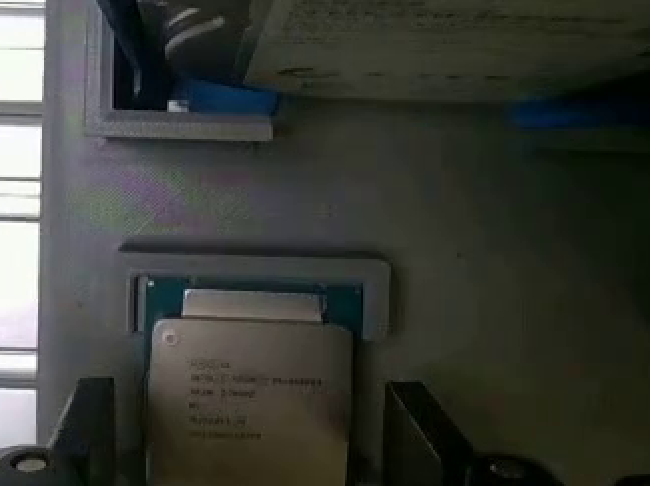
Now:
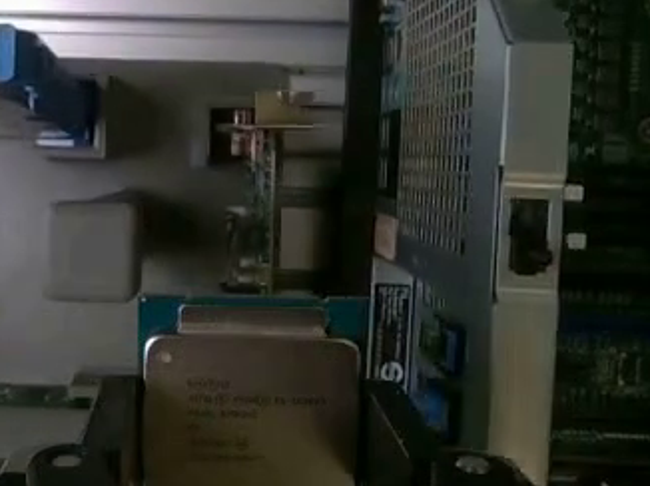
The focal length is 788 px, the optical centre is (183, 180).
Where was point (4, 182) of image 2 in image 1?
[440, 202]
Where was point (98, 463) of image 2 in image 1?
on the gripper
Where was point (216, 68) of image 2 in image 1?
out of view
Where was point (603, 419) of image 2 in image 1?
out of view
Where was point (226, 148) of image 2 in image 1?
out of view
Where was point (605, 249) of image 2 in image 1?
out of view
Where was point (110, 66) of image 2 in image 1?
out of view
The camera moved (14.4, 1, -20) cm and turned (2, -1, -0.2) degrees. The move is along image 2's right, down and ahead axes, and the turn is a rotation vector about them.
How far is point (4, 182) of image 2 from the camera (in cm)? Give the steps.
In image 1: (440, 202)
Lens distortion: small
Corrected for the turn = (440, 202) rotated by (-2, 1, 0.2) degrees = (456, 231)
Shift in x = 456 - 4 = 452 px
Pixels from centre = 456 - 183 = 273 px
Depth = (focal length × move right - pixels from centre × move ahead) / shift = (788 × 14.4 - 273 × (-20)) / 452 = (11347.2 - (-5460)) / 452 = 16807.2 / 452 = 37.2 cm
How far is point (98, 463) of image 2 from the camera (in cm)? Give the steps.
In image 1: it moves with the camera, so can't triangulate
Estimated depth ≈ 10.4 cm
